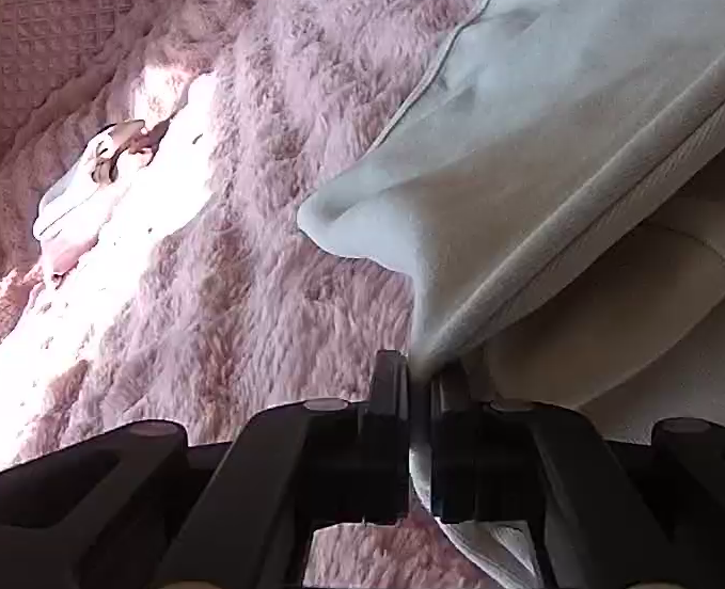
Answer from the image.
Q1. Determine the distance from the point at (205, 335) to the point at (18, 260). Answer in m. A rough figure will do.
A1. Approx. 1.22 metres

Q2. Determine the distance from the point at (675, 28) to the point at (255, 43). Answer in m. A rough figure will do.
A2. Approx. 0.95 metres

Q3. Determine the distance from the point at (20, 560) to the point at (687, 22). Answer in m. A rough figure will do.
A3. Approx. 0.22 metres

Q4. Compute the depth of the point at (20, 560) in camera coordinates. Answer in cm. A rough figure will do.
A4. Approx. 7 centimetres

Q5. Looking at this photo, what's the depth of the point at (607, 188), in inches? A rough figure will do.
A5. Approx. 6 inches

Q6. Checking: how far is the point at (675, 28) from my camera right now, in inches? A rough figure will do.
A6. Approx. 8 inches

